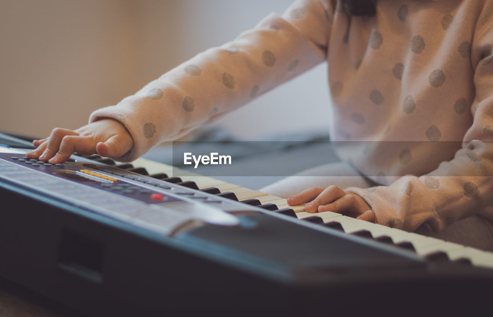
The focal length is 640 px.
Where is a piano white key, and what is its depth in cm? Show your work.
Location: (438, 248)
Edges: (416, 250), (463, 246)
Size in the image = sqrt((463 - 416)^2 + (250 - 246)^2) = 47 px
Real size: about 5.5 cm
Depth = focal length * real size / size in the image = 640 * 5.5 / 47 = 74.9 cm
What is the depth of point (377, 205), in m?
0.979
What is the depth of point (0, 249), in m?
0.766
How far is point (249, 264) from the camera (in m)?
0.595
